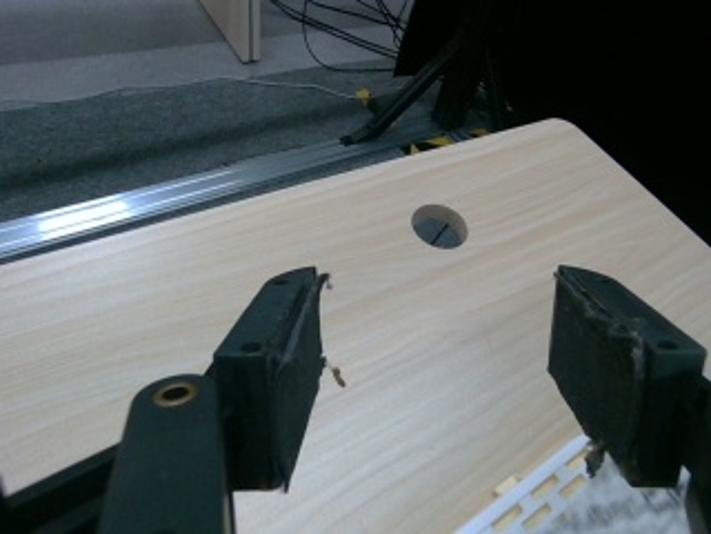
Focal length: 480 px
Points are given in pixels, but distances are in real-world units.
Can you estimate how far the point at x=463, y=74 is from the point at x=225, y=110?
684 mm
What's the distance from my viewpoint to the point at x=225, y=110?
1414 mm
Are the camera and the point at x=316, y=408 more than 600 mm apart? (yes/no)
no
